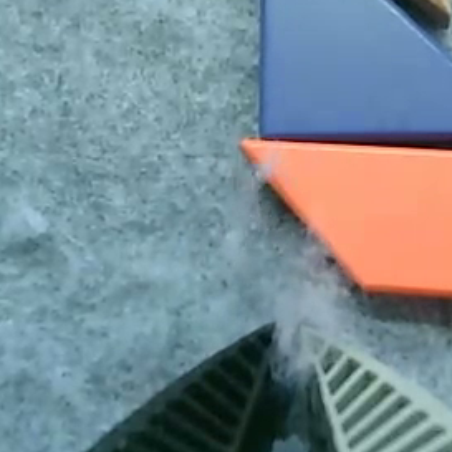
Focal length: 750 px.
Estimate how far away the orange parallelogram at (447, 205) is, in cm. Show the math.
Physical span ≈ 2.5 cm
Edges: (441, 297), (451, 150)
Apparent span = √((451 − 441)² + (297 − 150)²) = 147 px
Distance from the camera = focal length × physical span / apparent span = 750 × 2.5 / 147 = 12.8 cm
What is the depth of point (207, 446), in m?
0.099
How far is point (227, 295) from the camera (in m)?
0.135
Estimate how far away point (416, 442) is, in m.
0.097
